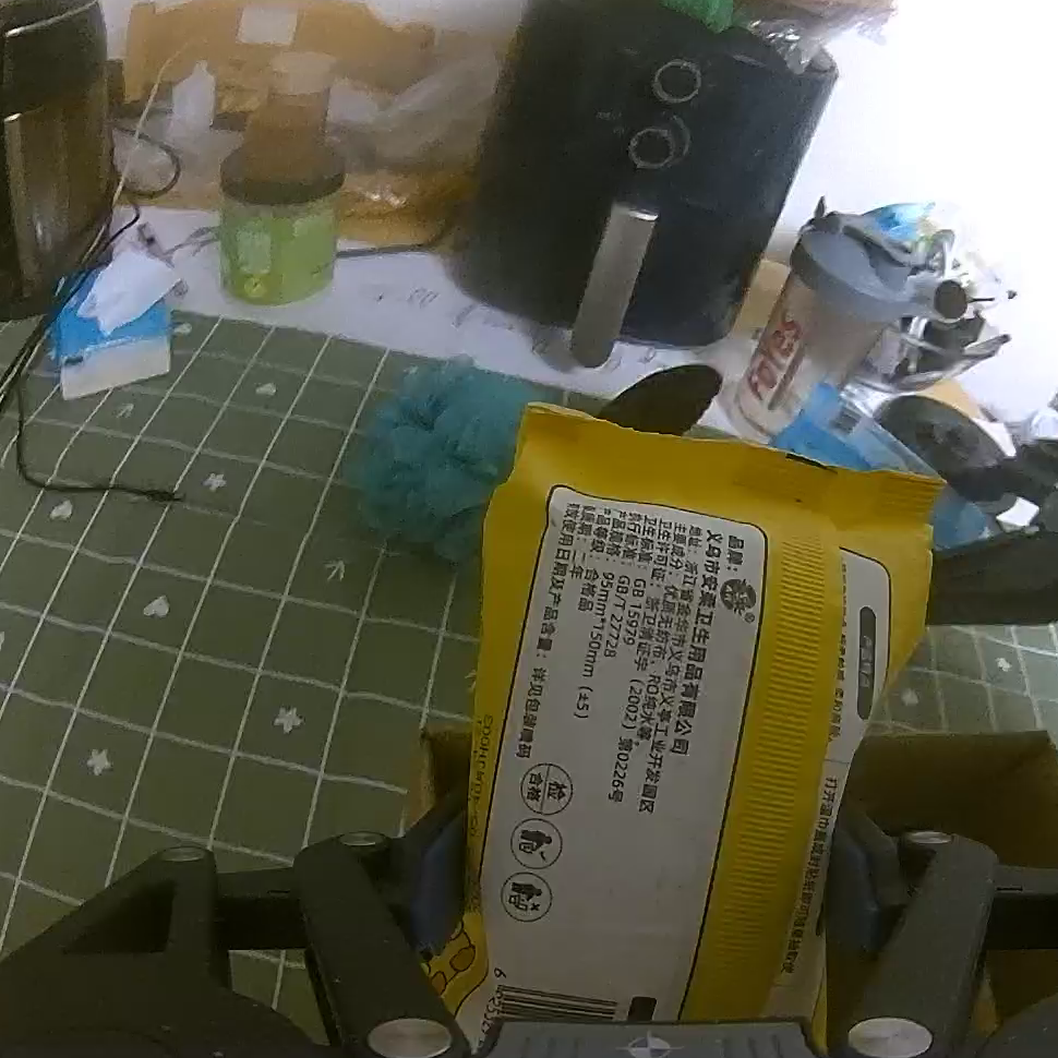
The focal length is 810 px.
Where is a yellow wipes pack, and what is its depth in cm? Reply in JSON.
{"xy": [699, 616], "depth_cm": 11.5}
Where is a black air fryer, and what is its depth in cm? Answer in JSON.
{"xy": [645, 143], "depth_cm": 49.6}
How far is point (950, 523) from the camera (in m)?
0.416
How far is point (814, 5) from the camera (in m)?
0.400
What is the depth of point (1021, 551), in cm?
33.1
